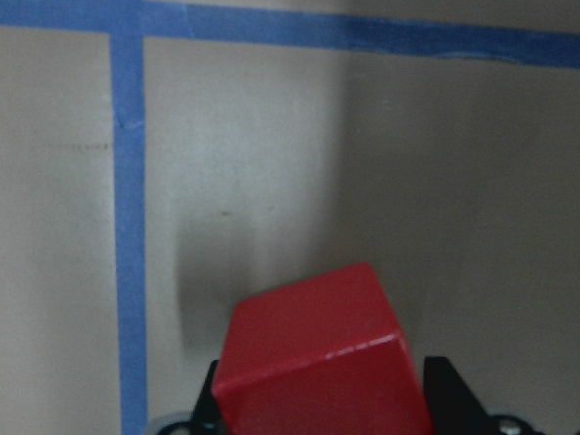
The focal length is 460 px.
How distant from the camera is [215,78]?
148 millimetres

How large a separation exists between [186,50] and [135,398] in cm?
13.2

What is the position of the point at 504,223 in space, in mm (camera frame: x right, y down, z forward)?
(75, 2, 158)

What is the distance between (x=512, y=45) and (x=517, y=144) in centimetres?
3.2

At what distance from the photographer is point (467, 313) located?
0.548ft

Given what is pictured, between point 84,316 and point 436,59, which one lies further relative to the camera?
point 84,316

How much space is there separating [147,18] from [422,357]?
0.502 feet

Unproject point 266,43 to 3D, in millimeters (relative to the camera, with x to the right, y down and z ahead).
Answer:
(-8, -55, 145)

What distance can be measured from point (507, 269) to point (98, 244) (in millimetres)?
146

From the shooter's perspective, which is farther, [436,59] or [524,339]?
[524,339]

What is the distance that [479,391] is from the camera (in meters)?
0.175

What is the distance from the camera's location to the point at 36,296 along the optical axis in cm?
16.8

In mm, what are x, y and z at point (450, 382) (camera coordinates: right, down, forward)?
(46, 47, 130)

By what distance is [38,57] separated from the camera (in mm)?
147

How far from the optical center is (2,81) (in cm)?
14.9

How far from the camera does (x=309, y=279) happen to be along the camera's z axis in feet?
0.536

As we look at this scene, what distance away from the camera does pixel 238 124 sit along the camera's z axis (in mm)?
151

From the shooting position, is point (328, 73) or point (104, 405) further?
point (104, 405)

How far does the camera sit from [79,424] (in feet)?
0.597

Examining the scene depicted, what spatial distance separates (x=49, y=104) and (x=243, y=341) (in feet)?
0.329

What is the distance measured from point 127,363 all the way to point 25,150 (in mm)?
86
